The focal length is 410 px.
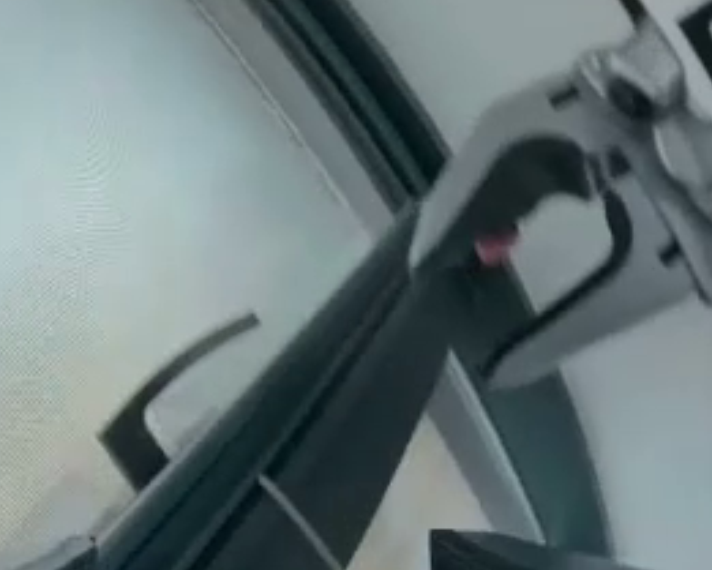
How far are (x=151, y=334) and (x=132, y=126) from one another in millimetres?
183

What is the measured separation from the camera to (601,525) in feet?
2.084

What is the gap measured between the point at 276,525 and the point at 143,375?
5.27 inches

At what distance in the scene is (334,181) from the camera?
0.493 meters

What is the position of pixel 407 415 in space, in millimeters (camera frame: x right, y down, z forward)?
(44, 105, 328)

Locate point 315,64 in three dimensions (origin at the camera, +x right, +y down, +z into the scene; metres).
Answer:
(-0.037, -0.244, 0.436)

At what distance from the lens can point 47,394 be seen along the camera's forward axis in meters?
0.191

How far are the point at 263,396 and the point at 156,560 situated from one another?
0.352 feet

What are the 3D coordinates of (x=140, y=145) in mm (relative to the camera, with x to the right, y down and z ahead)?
(-173, -122, 308)

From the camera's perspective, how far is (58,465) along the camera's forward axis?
180mm

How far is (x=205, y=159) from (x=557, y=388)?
549mm

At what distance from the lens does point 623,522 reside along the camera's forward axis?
0.635 m

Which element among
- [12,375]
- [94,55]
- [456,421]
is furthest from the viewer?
[456,421]

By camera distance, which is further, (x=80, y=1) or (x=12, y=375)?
(x=80, y=1)

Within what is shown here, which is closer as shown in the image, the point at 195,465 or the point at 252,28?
the point at 195,465

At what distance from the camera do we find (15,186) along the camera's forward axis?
8.48 inches

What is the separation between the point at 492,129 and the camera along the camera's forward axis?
0.602 feet

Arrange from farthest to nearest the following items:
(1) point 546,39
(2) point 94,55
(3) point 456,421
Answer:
(3) point 456,421 > (1) point 546,39 > (2) point 94,55

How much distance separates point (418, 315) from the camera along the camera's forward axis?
384 millimetres

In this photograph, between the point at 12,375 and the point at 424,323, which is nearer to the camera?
the point at 12,375

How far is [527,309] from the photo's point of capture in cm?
54.0

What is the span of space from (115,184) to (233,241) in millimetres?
110

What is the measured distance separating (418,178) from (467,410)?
0.357 metres
